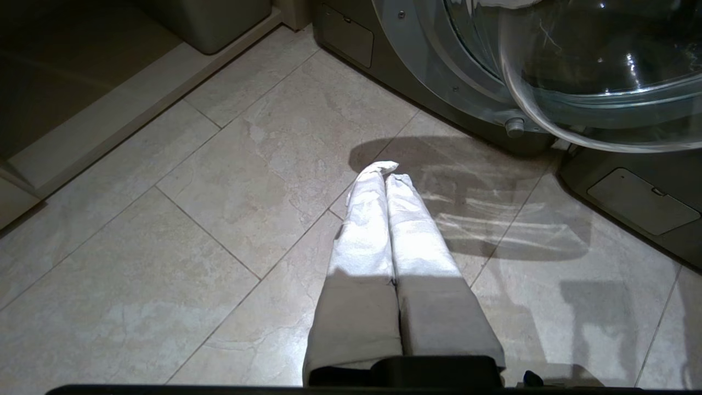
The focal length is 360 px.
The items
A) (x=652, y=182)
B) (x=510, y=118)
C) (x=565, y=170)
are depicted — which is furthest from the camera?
(x=565, y=170)

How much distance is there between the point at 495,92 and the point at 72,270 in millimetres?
849

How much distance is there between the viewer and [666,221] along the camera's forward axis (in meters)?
0.71

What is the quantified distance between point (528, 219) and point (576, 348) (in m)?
0.28

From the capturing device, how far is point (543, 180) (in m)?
0.86

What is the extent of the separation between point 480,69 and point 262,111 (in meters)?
0.64

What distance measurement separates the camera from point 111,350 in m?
0.66

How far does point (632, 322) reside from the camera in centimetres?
70.9

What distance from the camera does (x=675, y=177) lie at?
63.8 centimetres

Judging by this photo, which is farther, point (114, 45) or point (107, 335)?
point (114, 45)

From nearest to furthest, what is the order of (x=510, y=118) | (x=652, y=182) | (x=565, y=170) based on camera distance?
(x=510, y=118)
(x=652, y=182)
(x=565, y=170)

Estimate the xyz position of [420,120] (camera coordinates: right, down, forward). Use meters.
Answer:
(0.182, -0.216, 0.939)

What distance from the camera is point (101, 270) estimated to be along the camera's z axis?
28.56 inches

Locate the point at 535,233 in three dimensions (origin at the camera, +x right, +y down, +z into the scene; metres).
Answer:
(0.410, 0.070, 0.795)

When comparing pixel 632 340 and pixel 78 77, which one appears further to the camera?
pixel 78 77

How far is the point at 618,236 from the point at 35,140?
4.364 ft

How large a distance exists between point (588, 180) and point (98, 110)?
44.65 inches

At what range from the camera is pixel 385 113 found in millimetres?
946

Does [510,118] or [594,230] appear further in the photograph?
[594,230]

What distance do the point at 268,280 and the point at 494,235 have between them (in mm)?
497

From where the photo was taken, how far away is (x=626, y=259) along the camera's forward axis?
0.77 metres

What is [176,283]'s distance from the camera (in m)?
0.72

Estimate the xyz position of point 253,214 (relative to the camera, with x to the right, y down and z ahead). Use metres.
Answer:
(-0.219, 0.026, 0.794)
